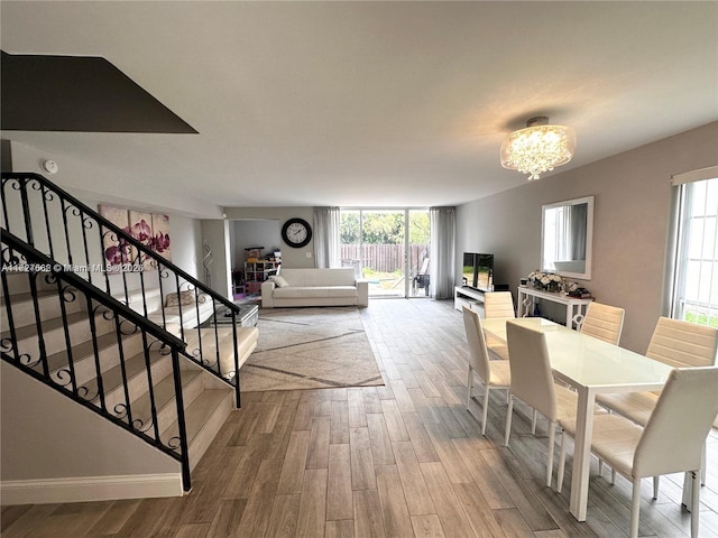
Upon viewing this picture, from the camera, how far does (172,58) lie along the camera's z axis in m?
1.44

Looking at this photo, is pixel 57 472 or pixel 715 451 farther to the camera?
pixel 715 451

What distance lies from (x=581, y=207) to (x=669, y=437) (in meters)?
2.93

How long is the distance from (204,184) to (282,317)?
2.72m

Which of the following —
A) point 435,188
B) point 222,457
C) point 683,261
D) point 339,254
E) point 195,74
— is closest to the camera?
point 195,74

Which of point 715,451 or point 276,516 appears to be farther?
point 715,451

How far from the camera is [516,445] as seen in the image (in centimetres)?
218

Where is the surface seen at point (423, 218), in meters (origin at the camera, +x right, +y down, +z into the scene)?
(1.71, -1.35, 7.89)

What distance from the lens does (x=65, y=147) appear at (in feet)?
9.21

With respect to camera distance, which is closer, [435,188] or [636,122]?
[636,122]

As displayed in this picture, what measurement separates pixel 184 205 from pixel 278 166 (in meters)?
2.82

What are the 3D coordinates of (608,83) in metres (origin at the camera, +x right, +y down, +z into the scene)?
(1.42, -1.06, 1.70)

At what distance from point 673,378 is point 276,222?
914cm

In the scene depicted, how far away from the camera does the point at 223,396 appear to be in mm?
2578

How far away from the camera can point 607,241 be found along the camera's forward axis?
10.7 ft

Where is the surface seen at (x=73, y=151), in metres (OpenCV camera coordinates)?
(-2.81, -1.15, 2.94)

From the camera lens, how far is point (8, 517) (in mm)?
1622

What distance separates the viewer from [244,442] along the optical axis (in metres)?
2.25

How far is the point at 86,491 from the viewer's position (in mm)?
1730

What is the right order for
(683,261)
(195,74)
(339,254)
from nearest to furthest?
1. (195,74)
2. (683,261)
3. (339,254)

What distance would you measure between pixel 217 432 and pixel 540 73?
3.21 meters

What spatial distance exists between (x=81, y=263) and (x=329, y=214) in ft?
15.5

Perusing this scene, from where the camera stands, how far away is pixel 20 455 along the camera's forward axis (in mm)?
1681
